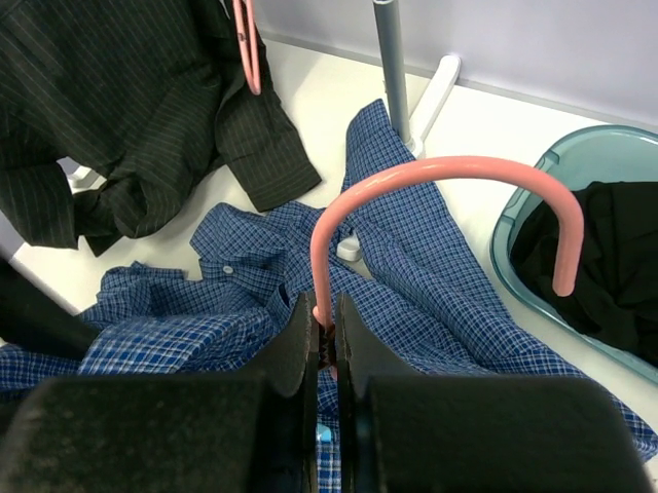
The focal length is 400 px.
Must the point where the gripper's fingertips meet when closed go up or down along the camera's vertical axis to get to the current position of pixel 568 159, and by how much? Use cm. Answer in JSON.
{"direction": "up", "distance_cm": 12.5}

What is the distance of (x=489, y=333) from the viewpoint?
38.2 centimetres

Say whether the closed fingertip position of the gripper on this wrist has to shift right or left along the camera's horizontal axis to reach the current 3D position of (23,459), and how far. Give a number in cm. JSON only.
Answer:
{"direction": "left", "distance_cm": 2.2}

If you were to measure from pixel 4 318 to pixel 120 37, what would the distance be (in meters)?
0.471

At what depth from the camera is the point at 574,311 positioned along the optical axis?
1.254 ft

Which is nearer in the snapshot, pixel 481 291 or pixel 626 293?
pixel 626 293

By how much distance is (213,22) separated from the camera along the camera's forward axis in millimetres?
613

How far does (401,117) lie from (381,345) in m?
0.461

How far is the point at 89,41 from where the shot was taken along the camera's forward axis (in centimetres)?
48.6

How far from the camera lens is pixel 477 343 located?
1.271 feet

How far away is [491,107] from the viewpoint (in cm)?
60.4

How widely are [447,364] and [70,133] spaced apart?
20.09 inches

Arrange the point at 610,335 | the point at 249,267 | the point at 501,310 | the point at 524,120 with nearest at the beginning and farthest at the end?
the point at 610,335
the point at 501,310
the point at 249,267
the point at 524,120

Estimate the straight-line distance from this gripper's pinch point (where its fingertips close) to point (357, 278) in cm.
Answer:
29.5

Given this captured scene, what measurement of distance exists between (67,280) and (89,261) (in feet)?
0.150

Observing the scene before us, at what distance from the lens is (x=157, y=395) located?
0.110 ft

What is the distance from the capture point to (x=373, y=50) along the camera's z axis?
696mm

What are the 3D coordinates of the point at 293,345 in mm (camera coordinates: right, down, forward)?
(-9, 22, 94)

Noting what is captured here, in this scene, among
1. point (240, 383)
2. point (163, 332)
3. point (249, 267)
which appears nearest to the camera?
point (240, 383)

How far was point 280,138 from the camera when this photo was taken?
2.126 ft

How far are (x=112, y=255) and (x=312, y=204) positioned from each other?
0.332 m

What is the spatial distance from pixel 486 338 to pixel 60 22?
57.4 centimetres

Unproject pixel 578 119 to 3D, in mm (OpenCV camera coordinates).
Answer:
(349, -187, 567)

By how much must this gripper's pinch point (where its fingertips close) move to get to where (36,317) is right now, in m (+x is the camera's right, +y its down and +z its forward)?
(-0.143, 0.013, 0.045)

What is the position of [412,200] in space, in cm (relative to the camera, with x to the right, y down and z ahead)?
(10.4, -6.5, 52.6)

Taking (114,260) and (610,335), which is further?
(114,260)

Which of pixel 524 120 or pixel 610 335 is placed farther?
pixel 524 120
